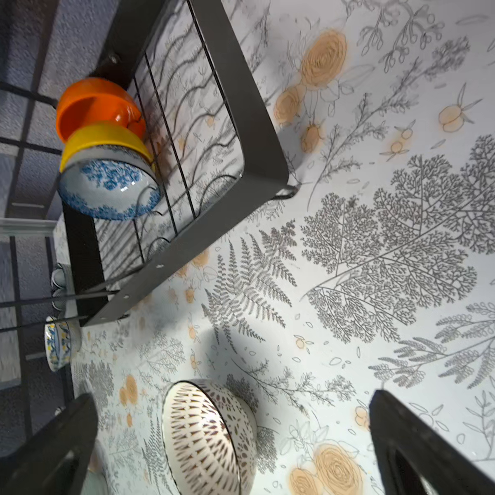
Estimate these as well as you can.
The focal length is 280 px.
The left/right gap between the gripper fingers and the yellow bowl near [104, 133] measures 14.9 centimetres to the left.
The orange bowl near [85, 112] is positioned to the gripper's left.
In the gripper's frame, the orange bowl near [85, 112] sits relative to its pointing line, up or down, at 7.5 centimetres up.
To line up with the blue-flowered bowl near [107, 181], the gripper must shift left.
The approach-axis offset between the TCP and the blue-flowered bowl near [107, 181] is 32.7 centimetres.
